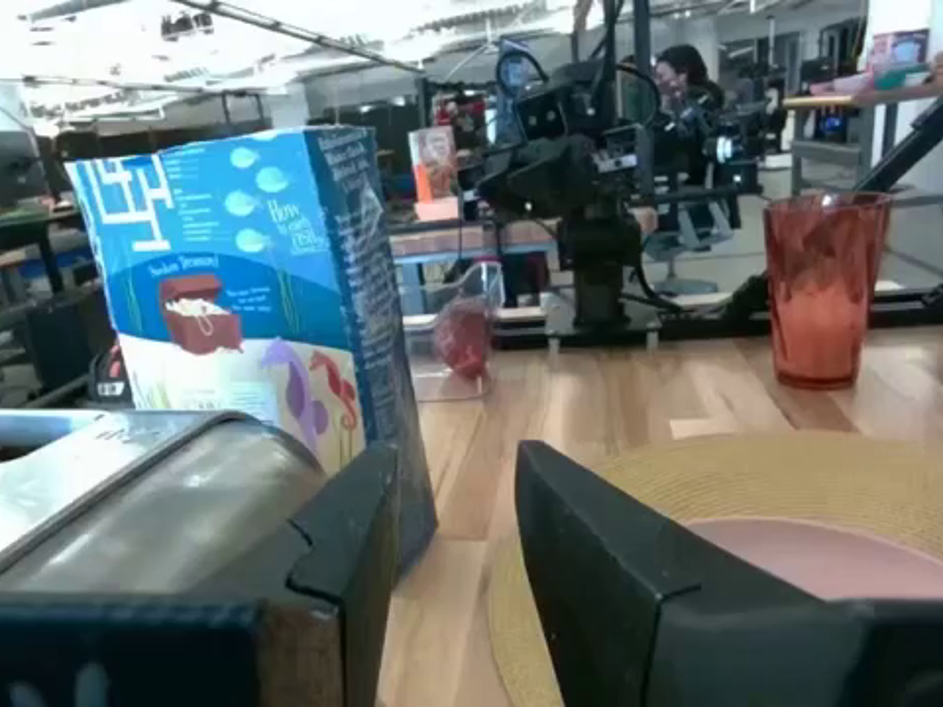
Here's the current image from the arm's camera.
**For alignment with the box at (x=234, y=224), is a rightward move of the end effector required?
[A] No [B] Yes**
[A]

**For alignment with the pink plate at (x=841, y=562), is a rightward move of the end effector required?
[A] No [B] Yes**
[B]

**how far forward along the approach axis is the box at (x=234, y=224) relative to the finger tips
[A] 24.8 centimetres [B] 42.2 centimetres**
[A]

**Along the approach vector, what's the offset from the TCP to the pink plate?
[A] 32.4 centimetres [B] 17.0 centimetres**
[B]

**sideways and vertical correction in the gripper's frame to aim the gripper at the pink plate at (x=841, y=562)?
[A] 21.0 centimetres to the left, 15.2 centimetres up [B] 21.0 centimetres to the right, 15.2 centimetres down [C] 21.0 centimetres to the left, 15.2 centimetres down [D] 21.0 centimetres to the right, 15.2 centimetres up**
[B]

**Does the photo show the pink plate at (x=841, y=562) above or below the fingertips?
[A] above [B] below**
[B]

